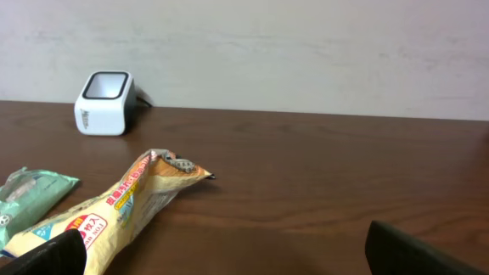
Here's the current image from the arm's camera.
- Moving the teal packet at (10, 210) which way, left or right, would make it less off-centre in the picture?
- Right
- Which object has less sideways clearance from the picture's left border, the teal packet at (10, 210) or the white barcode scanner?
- The teal packet
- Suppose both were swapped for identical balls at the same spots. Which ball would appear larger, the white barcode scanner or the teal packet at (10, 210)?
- The teal packet
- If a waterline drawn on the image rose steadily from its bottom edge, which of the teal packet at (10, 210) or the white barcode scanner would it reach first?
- The teal packet
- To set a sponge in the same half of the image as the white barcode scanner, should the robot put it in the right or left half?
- Left
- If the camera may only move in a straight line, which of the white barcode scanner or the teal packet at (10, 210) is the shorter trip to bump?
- The teal packet
